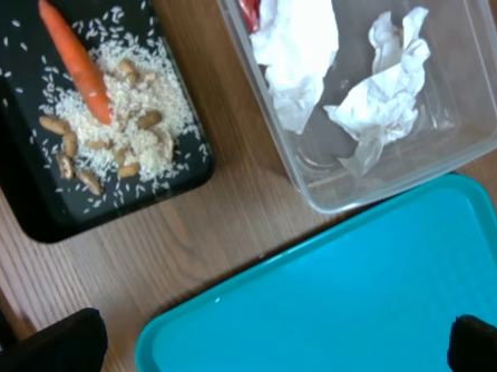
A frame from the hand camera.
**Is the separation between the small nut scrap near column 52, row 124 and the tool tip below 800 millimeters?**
Yes

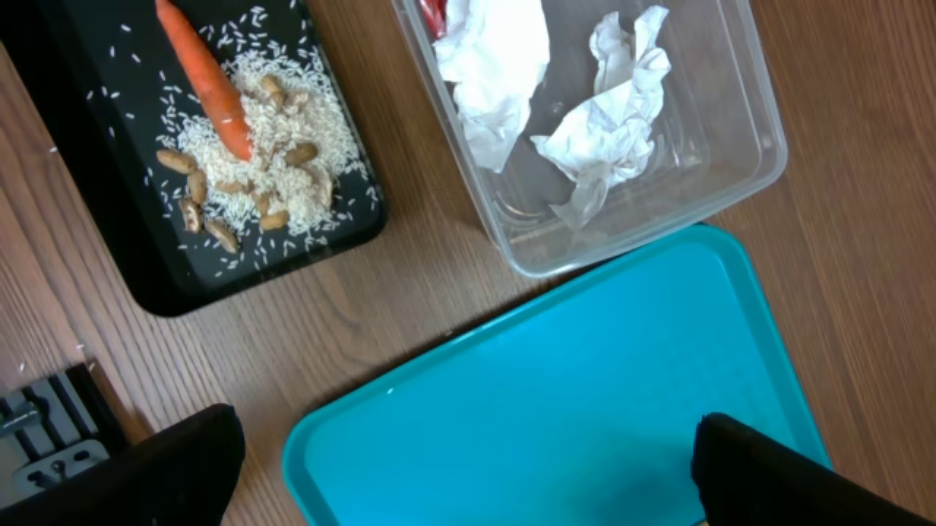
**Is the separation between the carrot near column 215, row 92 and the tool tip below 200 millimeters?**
No

